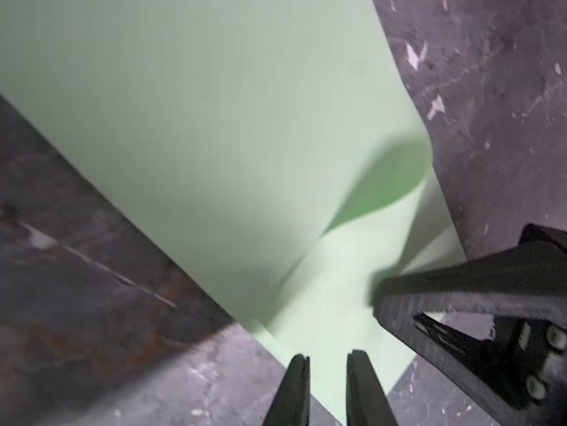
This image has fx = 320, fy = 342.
- Tell me how far into the scene the spot at (469, 197) sits, measured from the camera. In m, please. A rough figure will do.
= 0.15
- Check: the spot at (526, 170) nearer than 0.39 meters to camera?
= yes
- How far away from the viewer does the spot at (540, 167) sit, in m? A rough figure will do.
= 0.18
- Range to the spot at (458, 147), in m? A rough figure will do.
= 0.14
- Camera distance of the spot at (495, 372), in m? A rough figure will do.
= 0.13
- What's the depth to the spot at (300, 117), in m? A rough figure will do.
= 0.10
- Give me the depth of the spot at (228, 292). In m, please. A rough figure will do.
= 0.11
